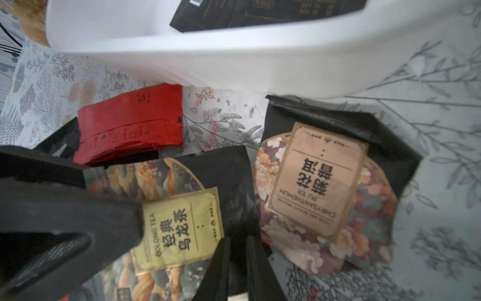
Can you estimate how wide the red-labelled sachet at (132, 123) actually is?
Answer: 4.8 centimeters
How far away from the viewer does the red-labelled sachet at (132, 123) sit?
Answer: 13.3 centimeters
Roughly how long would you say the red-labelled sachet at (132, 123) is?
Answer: 9.4 centimeters
